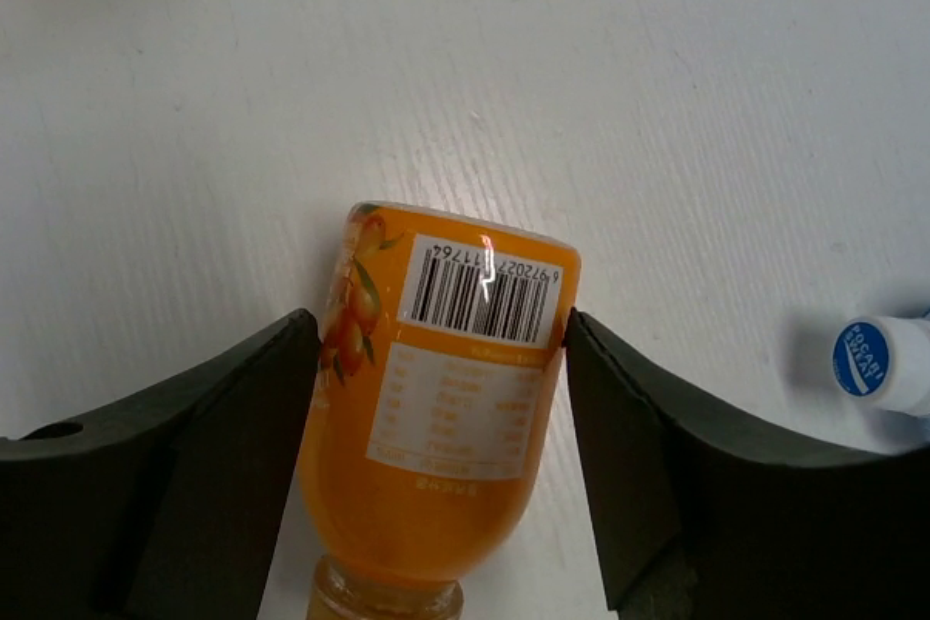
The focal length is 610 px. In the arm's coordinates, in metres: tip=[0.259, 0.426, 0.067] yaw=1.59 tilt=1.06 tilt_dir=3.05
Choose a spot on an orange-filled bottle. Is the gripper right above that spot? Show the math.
Orange-filled bottle: at (443, 326)
Where the gripper would land: (440, 326)
Gap right in the picture ≈ -0.004 m
Gap up in the picture ≈ -0.001 m
Picture right, in the arm's axes = (cos(yaw), sin(yaw)) = (cos(1.59), sin(1.59)) = (-0.019, 1.000)
Picture up, in the arm's axes = (-sin(yaw), cos(yaw)) = (-1.000, -0.019)
Move = gap right * picture right + gap up * picture up = -0.004 * (-0.019, 1.000) + (-0.001) * (-1.000, -0.019) = (0.001, -0.004) m
New position = tip + move = (0.259, 0.426) + (0.001, -0.004) = (0.260, 0.422) m
Length of the move = sqrt(0.001^2 + (-0.004)^2) = 0.004 m
Lined up (within 0.02 m)? 0.004 < 0.02, so yes
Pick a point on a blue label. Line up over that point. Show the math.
Blue label: at (861, 358)
Where the gripper would land: (440, 326)
Gap right in the picture ≈ 0.142 m
Gap up in the picture ≈ -0.007 m
Picture right, in the arm's axes = (cos(yaw), sin(yaw)) = (cos(1.59), sin(1.59)) = (-0.019, 1.000)
Picture up, in the arm's axes = (-sin(yaw), cos(yaw)) = (-1.000, -0.019)
Move = gap right * picture right + gap up * picture up = 0.142 * (-0.019, 1.000) + (-0.007) * (-1.000, -0.019) = (0.004, 0.142) m
New position = tip + move = (0.259, 0.426) + (0.004, 0.142) = (0.263, 0.568) m
Length of the move = sqrt(0.004^2 + 0.142^2) = 0.142 m
Lined up before the move (within 0.02 m)? 0.142 >= 0.02, so no
